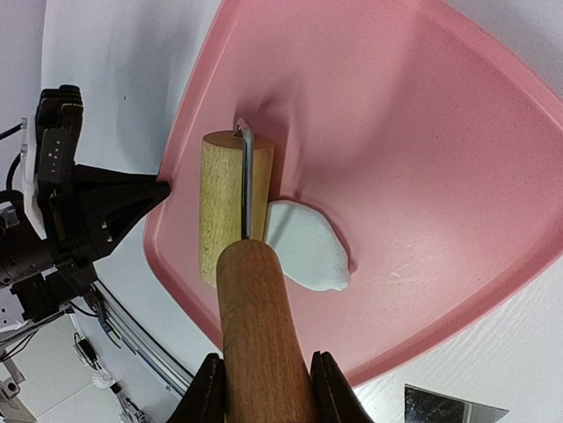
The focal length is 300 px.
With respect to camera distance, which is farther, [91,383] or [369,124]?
[91,383]

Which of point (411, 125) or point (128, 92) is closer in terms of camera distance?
point (411, 125)

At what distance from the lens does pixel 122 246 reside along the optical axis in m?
0.355

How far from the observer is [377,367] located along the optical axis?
17.9 centimetres

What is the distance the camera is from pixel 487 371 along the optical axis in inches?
5.45

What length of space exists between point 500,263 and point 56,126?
23.4 centimetres

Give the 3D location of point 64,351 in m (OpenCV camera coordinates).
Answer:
(-1.126, 0.742, 1.233)

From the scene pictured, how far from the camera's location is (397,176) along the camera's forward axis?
0.140m

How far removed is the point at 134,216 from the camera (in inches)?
8.95

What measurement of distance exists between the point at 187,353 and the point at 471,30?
418 millimetres

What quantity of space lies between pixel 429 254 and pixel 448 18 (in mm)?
116

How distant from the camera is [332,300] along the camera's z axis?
7.35 inches

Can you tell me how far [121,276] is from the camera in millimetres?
394

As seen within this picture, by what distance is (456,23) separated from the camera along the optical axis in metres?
0.100

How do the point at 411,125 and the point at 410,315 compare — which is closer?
the point at 411,125

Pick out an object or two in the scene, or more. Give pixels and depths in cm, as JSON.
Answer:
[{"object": "dough", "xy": [310, 254], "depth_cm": 17.7}, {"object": "roller", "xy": [222, 207], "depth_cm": 16.0}]

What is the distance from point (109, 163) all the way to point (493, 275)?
1.171 feet

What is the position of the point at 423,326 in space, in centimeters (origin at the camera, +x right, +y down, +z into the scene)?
(8.7, 6.7, 15.5)
